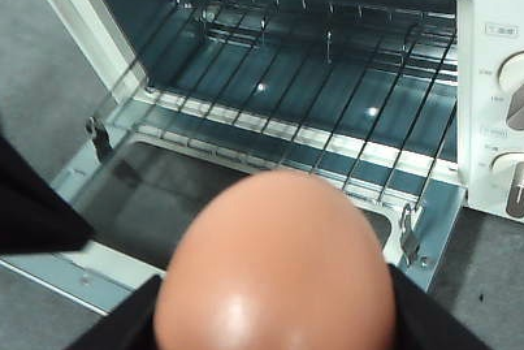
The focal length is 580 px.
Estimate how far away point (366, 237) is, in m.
0.100
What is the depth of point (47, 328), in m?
0.426
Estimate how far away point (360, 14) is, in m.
0.489
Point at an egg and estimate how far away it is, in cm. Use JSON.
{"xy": [276, 314], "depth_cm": 8.5}
